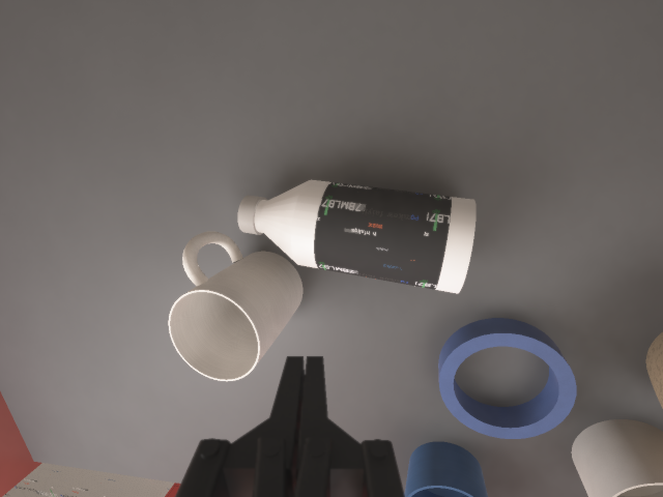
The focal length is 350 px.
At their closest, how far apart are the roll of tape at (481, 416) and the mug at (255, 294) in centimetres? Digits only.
13.2
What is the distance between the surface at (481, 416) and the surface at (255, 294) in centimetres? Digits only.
21.6
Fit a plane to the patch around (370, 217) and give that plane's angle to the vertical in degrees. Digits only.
58
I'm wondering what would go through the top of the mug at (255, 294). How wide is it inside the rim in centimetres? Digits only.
7.1
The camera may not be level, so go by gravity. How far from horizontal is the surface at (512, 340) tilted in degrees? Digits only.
1
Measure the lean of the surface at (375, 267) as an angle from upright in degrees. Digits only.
61
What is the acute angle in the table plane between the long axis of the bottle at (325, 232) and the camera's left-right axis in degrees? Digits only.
5
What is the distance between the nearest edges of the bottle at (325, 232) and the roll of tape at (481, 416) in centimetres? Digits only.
4.7
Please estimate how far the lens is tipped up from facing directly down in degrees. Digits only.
23
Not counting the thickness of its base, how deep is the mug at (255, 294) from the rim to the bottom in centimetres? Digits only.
8.9
